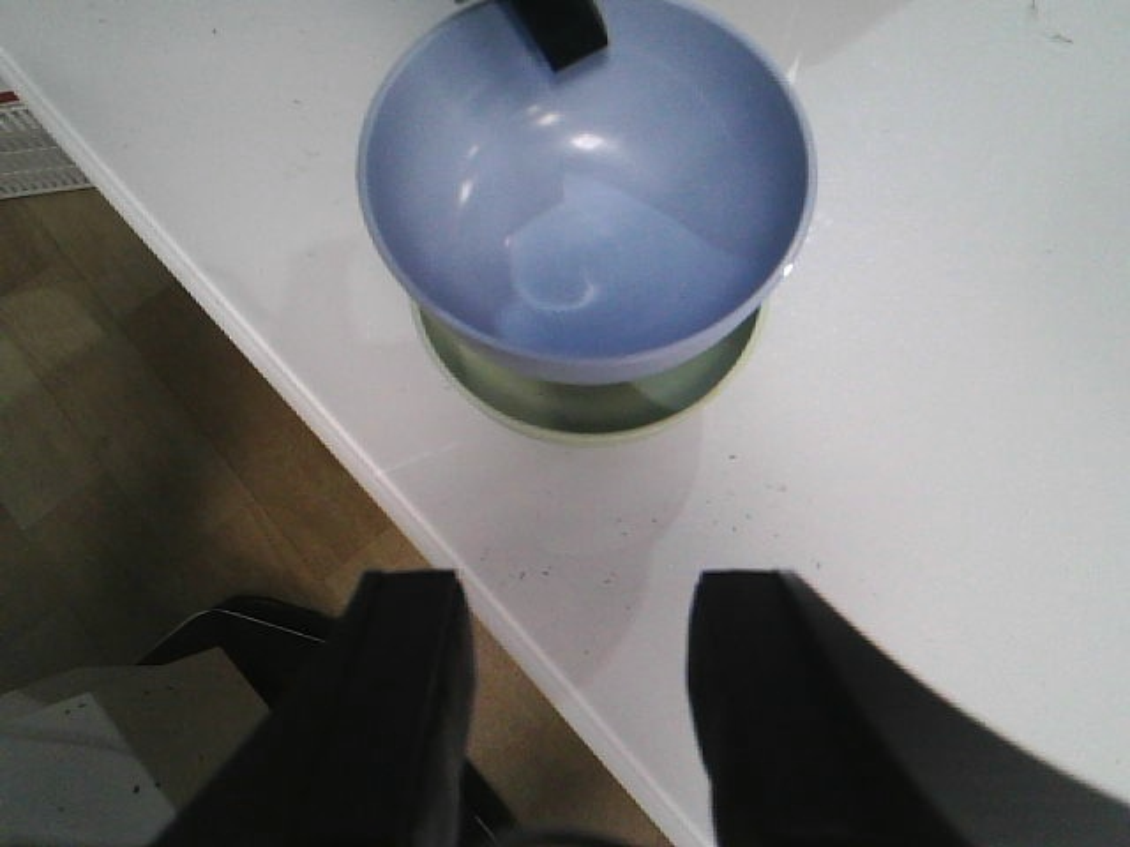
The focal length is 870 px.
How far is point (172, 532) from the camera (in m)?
1.190
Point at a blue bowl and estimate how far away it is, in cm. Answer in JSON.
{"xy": [594, 216], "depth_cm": 33.1}
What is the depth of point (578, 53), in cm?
28.4
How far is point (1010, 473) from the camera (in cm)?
35.7
